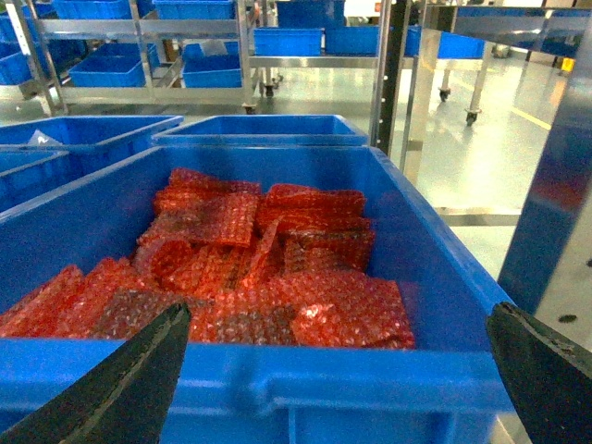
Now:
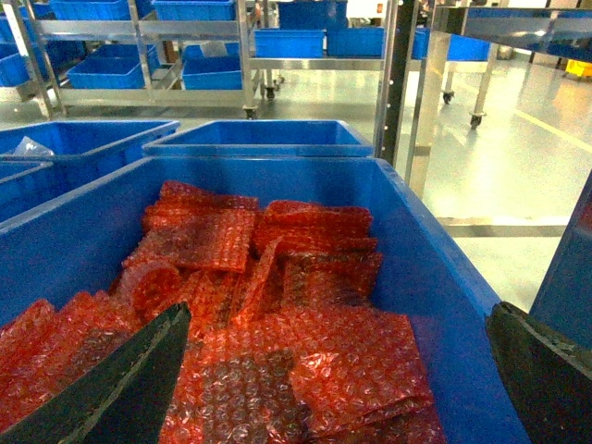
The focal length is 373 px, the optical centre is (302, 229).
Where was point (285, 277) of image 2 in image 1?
[286, 253]
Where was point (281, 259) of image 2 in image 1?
[282, 237]
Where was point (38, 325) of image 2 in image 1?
[71, 284]
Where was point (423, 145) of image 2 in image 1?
[416, 140]
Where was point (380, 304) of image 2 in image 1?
[373, 275]
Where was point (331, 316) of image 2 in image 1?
[327, 277]
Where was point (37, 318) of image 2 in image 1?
[69, 279]
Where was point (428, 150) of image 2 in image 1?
[421, 144]
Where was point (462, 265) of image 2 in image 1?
[438, 225]
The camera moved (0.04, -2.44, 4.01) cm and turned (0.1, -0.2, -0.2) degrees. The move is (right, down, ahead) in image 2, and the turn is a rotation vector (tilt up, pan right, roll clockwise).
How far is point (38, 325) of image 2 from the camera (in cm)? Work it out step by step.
Same point in image 1: (71, 284)
Lens distortion: small
With the camera's turn undone = (71, 284) rotated by (-0.1, 0.2, 0.2) degrees = (73, 284)
Shift in y = 284 - 325 = -41 px
Pixels from centre = 284 - 229 = 55 px
Depth = (focal length * move down - pixels from centre * move ahead) / shift = (373 * (-2.44) - 55 * 4.01) / (-41) = (-910.12 - 220.55) / (-41) = -1130.67 / (-41) = 27.6 cm
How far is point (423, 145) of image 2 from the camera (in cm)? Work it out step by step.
Same point in image 1: (416, 140)
Lens distortion: small
With the camera's turn undone = (416, 140) rotated by (-0.1, 0.2, 0.2) degrees = (418, 141)
Shift in x = 418 - 423 = -5 px, too small to triangulate
Estimated depth: about 79.6 cm
